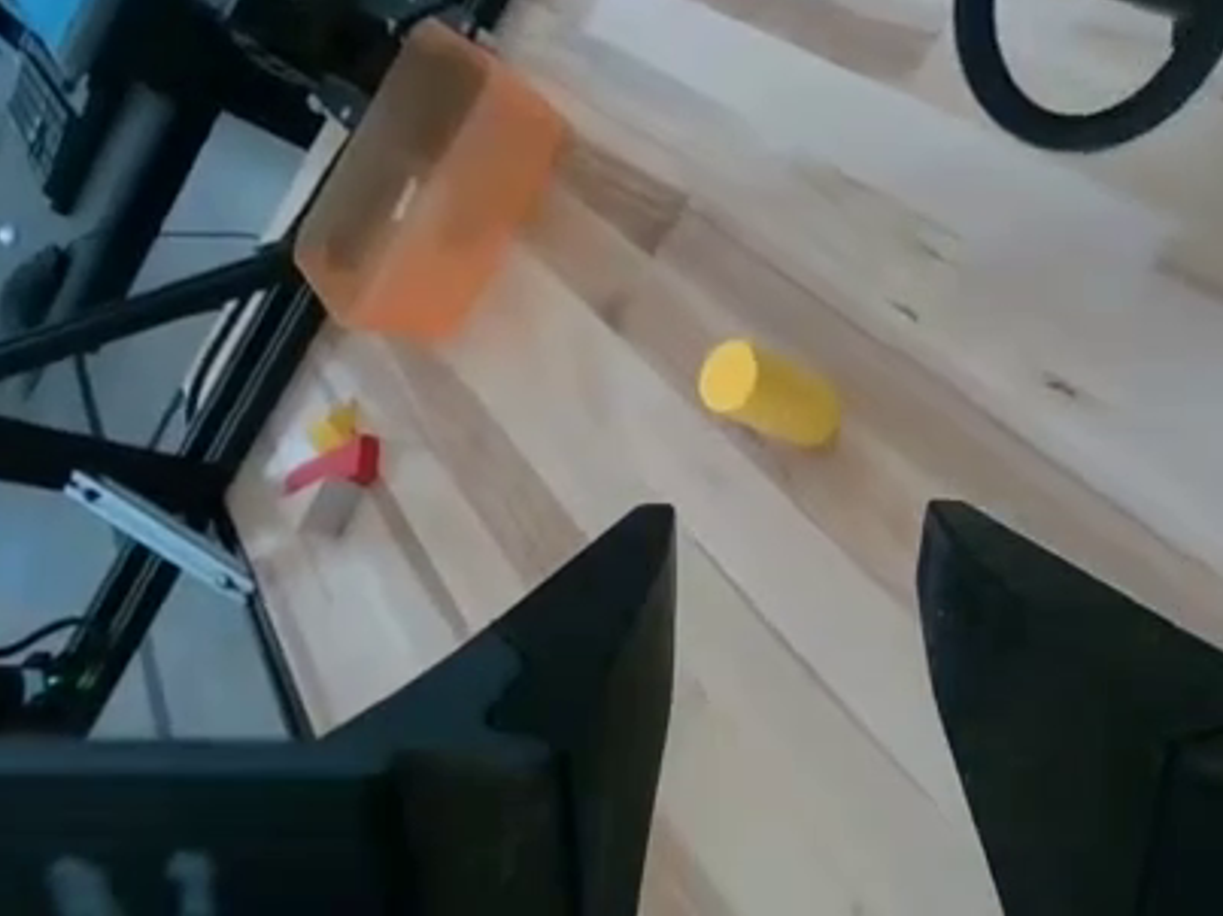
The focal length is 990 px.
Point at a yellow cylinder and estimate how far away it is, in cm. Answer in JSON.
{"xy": [766, 395], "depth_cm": 38.3}
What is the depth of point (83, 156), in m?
1.079
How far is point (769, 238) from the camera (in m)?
0.477
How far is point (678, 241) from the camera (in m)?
0.520
